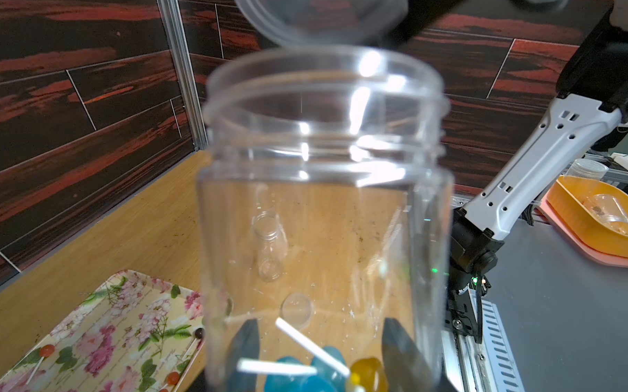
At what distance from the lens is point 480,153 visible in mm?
619

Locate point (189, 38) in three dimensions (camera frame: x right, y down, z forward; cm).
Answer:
(-33.6, -39.6, 63.8)

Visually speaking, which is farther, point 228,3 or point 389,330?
point 228,3

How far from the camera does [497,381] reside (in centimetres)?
33.7

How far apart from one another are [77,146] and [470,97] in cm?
85.6

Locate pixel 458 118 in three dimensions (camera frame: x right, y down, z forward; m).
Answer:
(0.363, -0.182, 0.585)

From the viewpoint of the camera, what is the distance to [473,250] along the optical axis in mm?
361

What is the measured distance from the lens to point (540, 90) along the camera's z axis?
0.52 meters

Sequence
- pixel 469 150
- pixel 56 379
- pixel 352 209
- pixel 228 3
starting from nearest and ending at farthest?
pixel 352 209 → pixel 56 379 → pixel 228 3 → pixel 469 150

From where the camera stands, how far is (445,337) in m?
0.38

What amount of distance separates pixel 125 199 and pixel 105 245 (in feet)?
0.49

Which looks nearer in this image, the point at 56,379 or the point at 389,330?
the point at 389,330

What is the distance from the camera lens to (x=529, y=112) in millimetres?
544

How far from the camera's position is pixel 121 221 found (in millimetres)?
510

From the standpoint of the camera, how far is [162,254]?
458 mm

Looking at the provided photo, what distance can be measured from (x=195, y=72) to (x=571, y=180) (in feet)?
3.59

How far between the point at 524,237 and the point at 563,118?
399 mm

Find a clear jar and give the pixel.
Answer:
(324,169)
